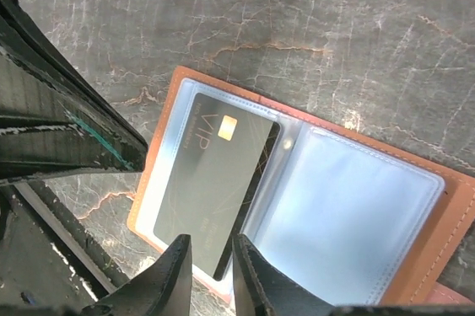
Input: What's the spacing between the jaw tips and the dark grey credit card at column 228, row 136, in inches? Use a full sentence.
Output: The dark grey credit card at column 228, row 136 sits 2 in from the gripper's fingertips.
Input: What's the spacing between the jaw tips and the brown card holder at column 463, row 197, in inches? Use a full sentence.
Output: The brown card holder at column 463, row 197 sits 4 in from the gripper's fingertips.
